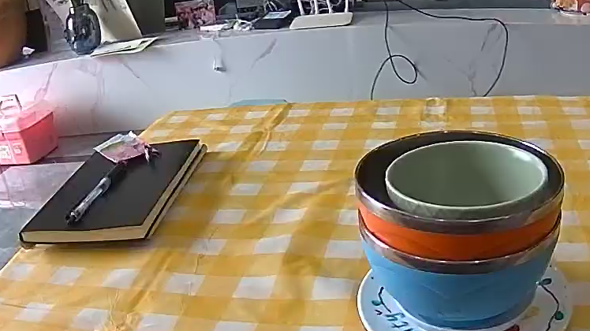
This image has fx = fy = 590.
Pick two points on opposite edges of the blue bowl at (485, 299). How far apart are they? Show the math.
Physical size ≈ 10.1 cm
Opposite edges: (376, 278), (541, 276)
Size in the image = sqrt((541 - 376)^2 + (278 - 276)^2) = 165 px
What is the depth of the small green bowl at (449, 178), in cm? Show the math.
Physical size ≈ 10.2 cm
Opposite edges: (385, 180), (547, 180)
Size in the image = 547 - 385 = 162 px
Depth = focal length * physical size / size in the image = 590 * 10.2 / 162 = 37.1 cm
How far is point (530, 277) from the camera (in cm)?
33.2
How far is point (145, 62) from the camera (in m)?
1.868
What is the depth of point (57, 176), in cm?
171.1
